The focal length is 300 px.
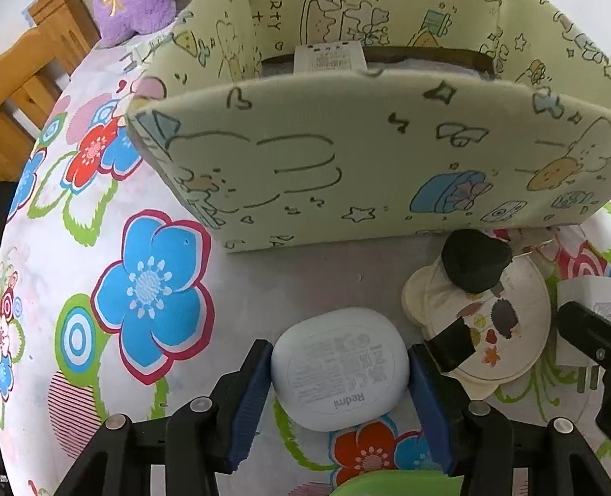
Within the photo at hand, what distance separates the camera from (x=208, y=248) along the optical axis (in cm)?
15.3

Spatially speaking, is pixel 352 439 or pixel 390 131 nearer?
pixel 390 131

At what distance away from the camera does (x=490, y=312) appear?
0.12 m

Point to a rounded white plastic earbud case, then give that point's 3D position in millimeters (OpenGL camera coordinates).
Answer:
(340, 368), at (12, -42, -99)

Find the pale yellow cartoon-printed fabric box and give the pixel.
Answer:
(384, 163)

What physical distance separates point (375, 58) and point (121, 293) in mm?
228

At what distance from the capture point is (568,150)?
0.07m

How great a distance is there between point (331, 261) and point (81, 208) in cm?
18.5

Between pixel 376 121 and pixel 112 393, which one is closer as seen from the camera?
pixel 376 121

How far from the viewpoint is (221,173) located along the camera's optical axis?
8.4 centimetres

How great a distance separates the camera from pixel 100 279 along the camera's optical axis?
0.15 metres

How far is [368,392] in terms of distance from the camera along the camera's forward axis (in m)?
0.10

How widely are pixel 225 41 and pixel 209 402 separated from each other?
142 mm

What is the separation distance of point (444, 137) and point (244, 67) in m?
0.12

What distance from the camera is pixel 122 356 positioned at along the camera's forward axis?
0.447 feet

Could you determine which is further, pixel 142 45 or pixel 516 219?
pixel 142 45

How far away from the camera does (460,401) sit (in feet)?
0.23

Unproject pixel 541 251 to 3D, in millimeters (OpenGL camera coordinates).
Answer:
(135, 1, -135)

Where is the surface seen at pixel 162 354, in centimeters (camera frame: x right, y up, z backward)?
(-7.4, -5.2, -13.5)
